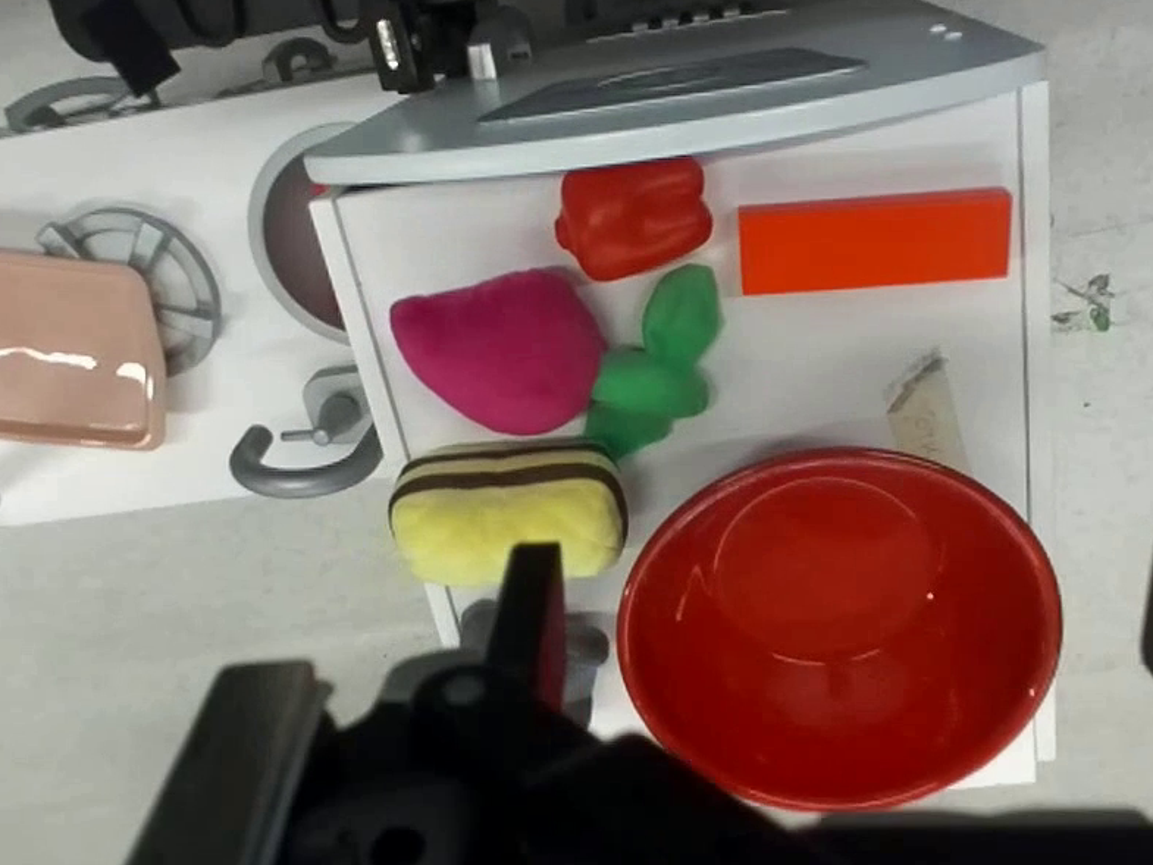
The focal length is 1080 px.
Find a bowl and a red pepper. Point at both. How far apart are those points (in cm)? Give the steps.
Bowl: pixel (840, 595), depth ≈ 44.0 cm
Red pepper: pixel (632, 221), depth ≈ 34.0 cm
Difference across the image ≈ 15.4 cm
Depth difference = 44.0 − 34.0 = 10.0 cm
Total distance = √(difference across the image² + depth difference²) = √(15.4² + 10.0²) = 18.4 cm
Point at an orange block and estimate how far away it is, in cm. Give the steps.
Location: (906, 240)
Opposite edges: (741, 251), (1010, 232)
Span in the image = √((1010 − 741)² + (251 − 232)²) = 270 px
True span ≈ 8.9 cm
Distance from the camera = focal length × true span / span in the image = 1080 × 8.9 / 270 = 35.6 cm
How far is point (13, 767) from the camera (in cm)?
165.9
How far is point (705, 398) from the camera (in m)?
0.39
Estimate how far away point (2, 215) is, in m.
0.79
